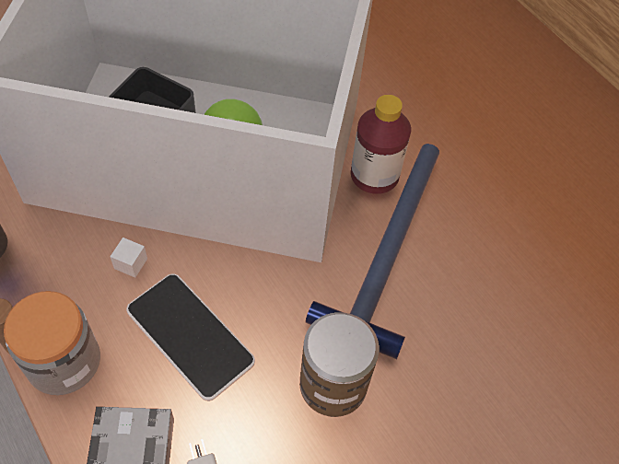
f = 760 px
From the lens, the bottle at (380, 146) is about 896 millimeters away.
The hammer at (388, 254) sits 899 millimeters from the camera.
The picture puts the point at (142, 13) at a depth of 975 millimeters.
The cube at (129, 257) is at a depth of 876 millimeters.
From where the picture was taken, the point at (156, 84) is about 1020 millimeters away.
From the viewpoint of this photo, the point at (59, 144) is 818 millimeters away.
The distance of the cube at (129, 257) from the bottle at (380, 146) is about 320 millimeters.
As the crow flies, the point at (377, 159) to the hammer at (388, 254) is 115 millimeters.
